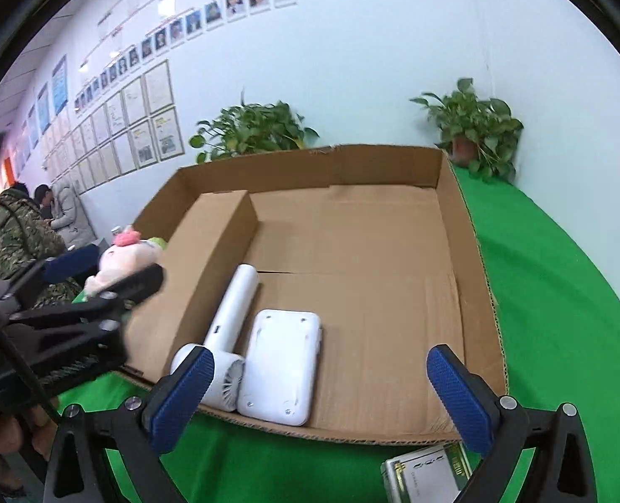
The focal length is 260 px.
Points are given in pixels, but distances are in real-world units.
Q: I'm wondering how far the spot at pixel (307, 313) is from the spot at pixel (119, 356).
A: 177 mm.
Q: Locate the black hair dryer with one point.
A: No black hair dryer visible.
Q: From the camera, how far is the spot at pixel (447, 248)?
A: 270 mm.
